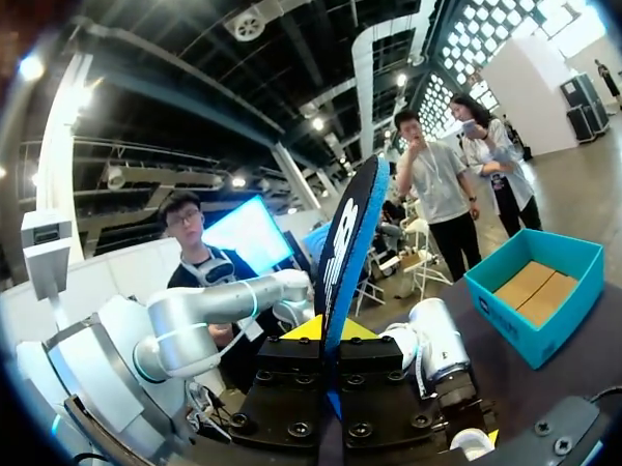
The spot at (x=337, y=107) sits 549.9 cm from the camera.
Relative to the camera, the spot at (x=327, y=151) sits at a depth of 731.8 cm.
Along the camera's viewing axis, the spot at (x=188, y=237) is 79.7 cm out.
